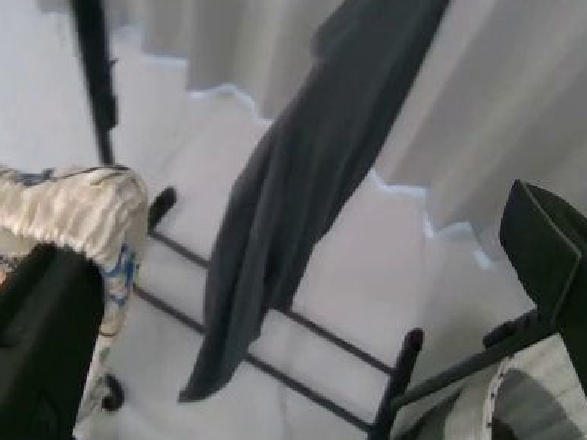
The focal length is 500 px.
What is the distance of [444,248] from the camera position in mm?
1380

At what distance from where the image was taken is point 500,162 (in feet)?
3.861

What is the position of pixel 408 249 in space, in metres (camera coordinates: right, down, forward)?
(0.314, 0.082, 1.361)

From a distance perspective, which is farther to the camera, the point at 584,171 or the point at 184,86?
the point at 184,86

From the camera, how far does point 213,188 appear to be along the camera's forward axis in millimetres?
1326

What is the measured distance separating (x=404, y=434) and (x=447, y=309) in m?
0.371

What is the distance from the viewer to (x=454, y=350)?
1237 millimetres

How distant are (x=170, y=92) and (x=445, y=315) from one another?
0.996m

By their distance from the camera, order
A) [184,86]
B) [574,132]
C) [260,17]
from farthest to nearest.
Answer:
[184,86] > [260,17] > [574,132]

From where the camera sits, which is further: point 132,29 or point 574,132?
point 132,29

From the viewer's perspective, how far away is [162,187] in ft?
4.257

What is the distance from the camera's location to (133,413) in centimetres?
101.8

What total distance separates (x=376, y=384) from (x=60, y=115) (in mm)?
1085

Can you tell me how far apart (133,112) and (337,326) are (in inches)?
32.14

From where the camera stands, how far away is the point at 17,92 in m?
1.340

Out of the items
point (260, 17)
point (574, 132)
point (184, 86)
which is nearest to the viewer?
point (574, 132)

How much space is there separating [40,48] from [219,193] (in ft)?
2.344

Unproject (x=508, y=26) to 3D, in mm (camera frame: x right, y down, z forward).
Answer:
(419, -377, 960)

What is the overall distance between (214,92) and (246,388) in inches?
33.79

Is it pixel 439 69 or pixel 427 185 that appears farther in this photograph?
pixel 427 185

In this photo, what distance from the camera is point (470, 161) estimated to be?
1.230 metres

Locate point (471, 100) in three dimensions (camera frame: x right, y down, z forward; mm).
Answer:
(402, -271, 1118)

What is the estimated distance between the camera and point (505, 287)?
1363 mm
